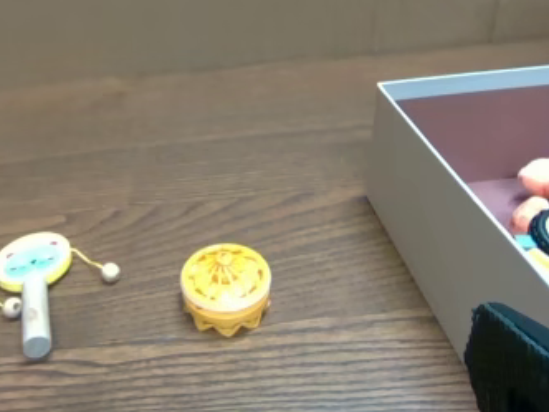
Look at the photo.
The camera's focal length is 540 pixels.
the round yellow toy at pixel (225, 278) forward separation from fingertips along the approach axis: 16.6cm
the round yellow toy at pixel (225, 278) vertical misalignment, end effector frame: down 13.7cm
